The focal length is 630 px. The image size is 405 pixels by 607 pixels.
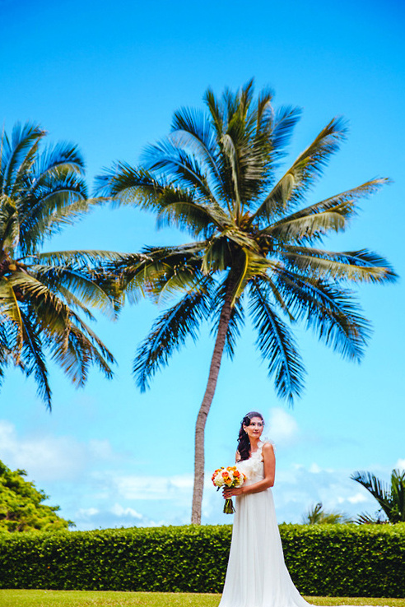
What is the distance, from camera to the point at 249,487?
7.96m

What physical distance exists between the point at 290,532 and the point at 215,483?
6945 mm

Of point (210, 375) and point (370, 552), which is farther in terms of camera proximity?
point (210, 375)

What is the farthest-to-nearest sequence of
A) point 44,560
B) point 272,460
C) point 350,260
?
point 350,260 → point 44,560 → point 272,460

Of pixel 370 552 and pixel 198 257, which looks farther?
pixel 198 257

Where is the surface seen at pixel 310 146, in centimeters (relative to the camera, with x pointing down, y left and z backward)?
(-492, -340, -1979)

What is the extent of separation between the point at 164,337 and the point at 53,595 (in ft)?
30.1

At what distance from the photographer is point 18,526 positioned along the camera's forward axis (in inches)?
1148

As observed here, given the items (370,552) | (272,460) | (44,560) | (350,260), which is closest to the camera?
(272,460)

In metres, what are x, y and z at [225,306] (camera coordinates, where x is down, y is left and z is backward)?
(0.09, -0.70, -19.58)

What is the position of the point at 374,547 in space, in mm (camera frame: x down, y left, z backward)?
(5178, -3643, -13360)

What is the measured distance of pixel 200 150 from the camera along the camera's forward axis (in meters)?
19.7

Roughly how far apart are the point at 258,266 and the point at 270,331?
10.0 feet

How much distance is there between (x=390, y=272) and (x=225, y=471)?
12753 millimetres

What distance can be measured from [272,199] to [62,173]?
729cm

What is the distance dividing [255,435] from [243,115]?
45.9 feet

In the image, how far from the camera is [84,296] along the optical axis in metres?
20.2

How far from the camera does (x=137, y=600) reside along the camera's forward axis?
1110cm

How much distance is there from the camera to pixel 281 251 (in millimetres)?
19652

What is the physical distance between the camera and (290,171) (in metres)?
19.4

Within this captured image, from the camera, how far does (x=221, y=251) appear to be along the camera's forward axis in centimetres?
1873

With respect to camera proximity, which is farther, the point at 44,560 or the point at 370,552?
the point at 44,560

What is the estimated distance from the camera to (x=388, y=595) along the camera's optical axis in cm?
1305
